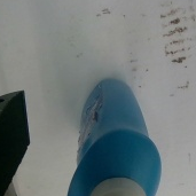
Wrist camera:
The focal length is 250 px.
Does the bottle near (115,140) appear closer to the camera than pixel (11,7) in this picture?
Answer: Yes.
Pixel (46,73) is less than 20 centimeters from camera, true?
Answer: No.
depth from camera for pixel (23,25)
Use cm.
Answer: 29.2 centimeters.
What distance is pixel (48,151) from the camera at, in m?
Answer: 0.333 meters.
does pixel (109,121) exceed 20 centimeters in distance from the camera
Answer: No.
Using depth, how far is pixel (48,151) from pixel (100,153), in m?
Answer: 0.204 meters.
